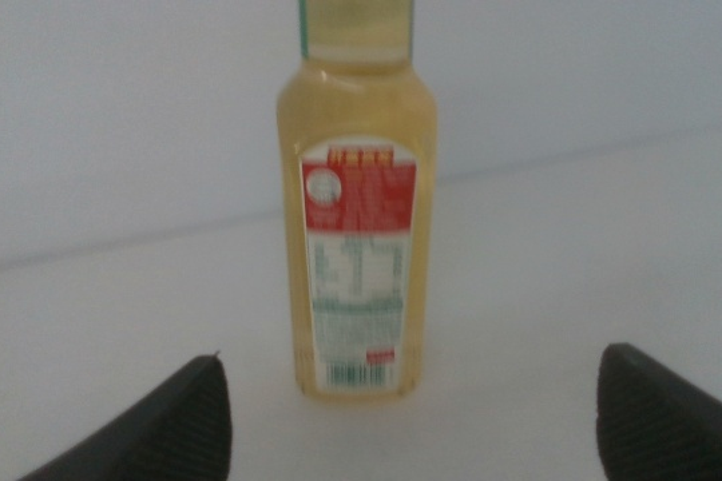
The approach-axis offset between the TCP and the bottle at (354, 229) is 11 centimeters.
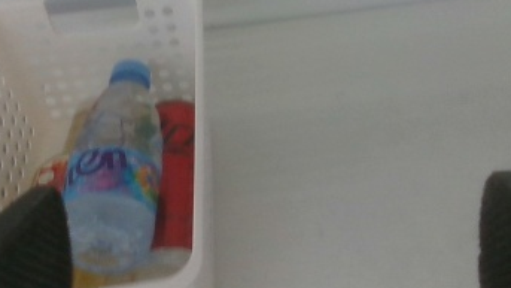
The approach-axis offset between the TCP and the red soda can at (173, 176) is 33 centimeters.
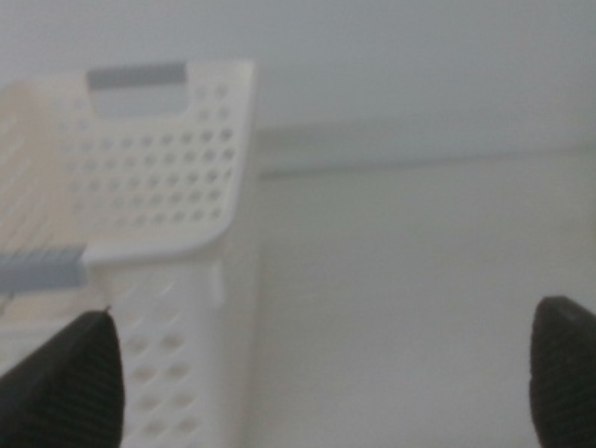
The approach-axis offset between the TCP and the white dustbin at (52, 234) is 37 centimeters.
